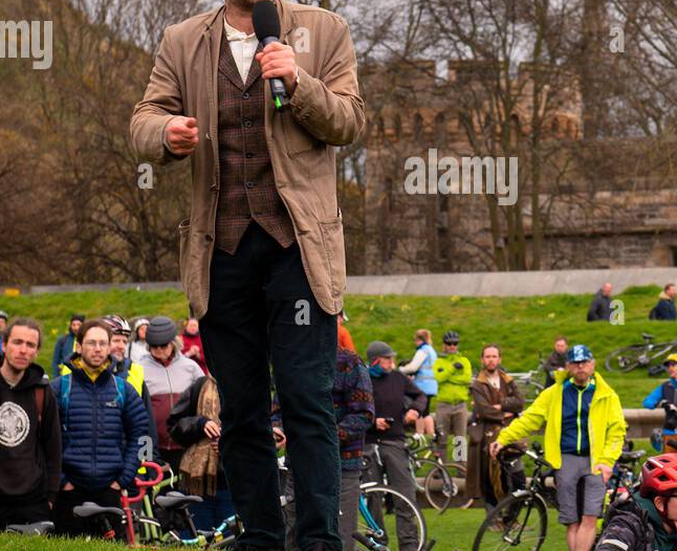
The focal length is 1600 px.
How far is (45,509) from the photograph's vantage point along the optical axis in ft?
35.8

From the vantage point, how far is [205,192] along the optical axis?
19.1ft

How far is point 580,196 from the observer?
170 feet

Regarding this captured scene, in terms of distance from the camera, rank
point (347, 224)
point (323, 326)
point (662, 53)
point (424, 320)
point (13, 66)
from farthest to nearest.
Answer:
point (13, 66) > point (347, 224) > point (662, 53) > point (424, 320) > point (323, 326)

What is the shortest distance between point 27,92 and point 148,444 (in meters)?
49.2

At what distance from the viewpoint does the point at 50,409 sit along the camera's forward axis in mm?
10913

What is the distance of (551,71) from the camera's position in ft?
162

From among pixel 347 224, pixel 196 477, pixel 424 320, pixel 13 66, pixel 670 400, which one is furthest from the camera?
pixel 13 66

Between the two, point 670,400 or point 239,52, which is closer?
point 239,52

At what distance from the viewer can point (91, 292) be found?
41.6 m

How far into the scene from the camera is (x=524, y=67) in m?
49.3

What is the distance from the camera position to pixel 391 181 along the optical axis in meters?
53.0

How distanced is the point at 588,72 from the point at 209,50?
4348cm

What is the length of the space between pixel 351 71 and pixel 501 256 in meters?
45.8

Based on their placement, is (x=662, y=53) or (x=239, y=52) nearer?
(x=239, y=52)

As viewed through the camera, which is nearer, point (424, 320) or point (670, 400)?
point (670, 400)

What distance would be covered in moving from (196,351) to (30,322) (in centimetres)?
563

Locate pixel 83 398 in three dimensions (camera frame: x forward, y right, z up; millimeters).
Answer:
(11929, -1860, -898)

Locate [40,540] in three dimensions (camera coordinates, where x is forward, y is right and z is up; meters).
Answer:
(8.97, -1.63, -1.45)

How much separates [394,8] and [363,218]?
958 cm

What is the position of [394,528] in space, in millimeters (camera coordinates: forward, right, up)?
(18712, 655, -2940)

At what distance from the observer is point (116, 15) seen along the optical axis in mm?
58429

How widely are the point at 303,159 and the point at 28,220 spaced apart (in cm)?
4441
